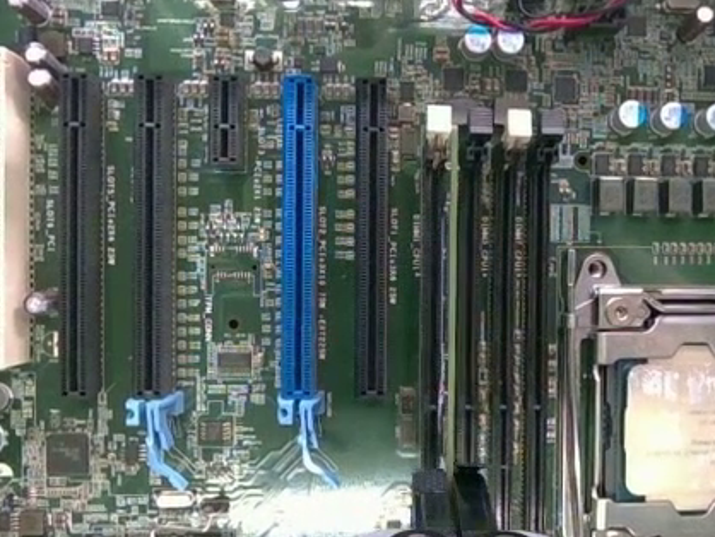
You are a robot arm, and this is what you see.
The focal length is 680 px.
What depth does the camera see the CPU at 698,431 at?

7.5 inches

Depth to the board at 216,320, please.

7.9 inches

distance camera the point at 47,170

7.9 inches

How far back from the lens is the point at 295,195?

7.6 inches

Estimate the distance from the camera to the point at 214,190.

7.9 inches

